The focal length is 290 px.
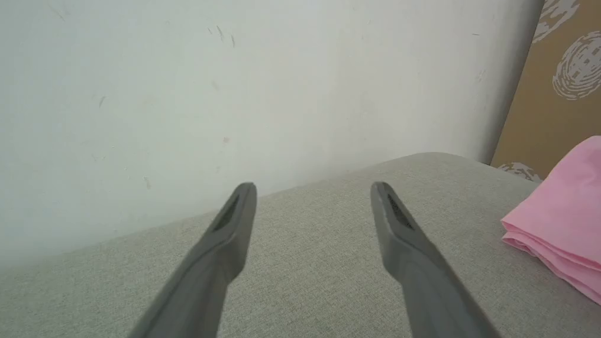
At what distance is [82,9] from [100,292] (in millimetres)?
288

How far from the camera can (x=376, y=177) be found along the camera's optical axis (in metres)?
0.44

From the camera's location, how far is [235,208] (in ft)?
0.29

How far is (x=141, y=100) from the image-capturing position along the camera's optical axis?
15.04 inches

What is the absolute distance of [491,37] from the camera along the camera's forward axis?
721mm

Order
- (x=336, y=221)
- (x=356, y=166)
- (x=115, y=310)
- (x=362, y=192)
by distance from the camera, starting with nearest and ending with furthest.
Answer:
1. (x=115, y=310)
2. (x=336, y=221)
3. (x=362, y=192)
4. (x=356, y=166)

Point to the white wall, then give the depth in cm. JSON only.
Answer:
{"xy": [184, 61], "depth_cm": 38.5}

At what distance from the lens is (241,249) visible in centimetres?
8.3

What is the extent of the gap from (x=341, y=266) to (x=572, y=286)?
0.682 feet

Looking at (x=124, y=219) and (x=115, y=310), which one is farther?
(x=124, y=219)

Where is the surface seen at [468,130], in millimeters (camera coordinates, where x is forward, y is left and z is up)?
(855, -518, 118)

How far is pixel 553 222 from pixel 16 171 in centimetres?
58.7

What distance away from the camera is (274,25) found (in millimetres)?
422

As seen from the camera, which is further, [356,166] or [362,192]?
[356,166]

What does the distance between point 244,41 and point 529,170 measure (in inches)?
36.55

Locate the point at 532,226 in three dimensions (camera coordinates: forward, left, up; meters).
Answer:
(0.280, -0.235, -0.059)

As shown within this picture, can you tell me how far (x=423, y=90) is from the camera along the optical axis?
666mm

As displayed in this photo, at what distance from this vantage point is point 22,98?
0.32m
